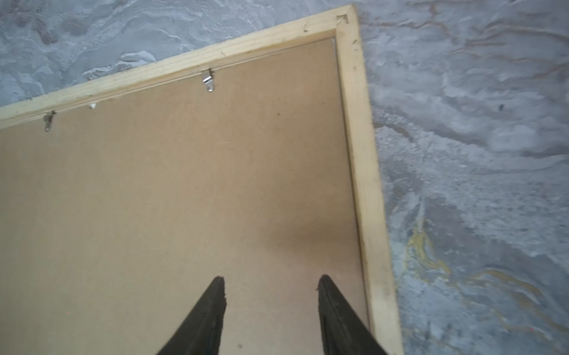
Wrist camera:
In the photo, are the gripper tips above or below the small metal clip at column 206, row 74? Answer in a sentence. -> In the photo, the gripper tips are below the small metal clip at column 206, row 74.
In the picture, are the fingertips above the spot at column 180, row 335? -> Yes.
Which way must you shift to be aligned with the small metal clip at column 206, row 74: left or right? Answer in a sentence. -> Relative to the end effector, the small metal clip at column 206, row 74 falls on the left.
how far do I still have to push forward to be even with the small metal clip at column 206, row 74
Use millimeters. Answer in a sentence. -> The approach depth from the fingertips to the small metal clip at column 206, row 74 is about 127 millimeters.
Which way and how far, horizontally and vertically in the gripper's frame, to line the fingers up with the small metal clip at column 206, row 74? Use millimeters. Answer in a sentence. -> In the gripper's own frame, pointing the fingers straight at the small metal clip at column 206, row 74 calls for a shift of 53 millimeters to the left and 82 millimeters up.
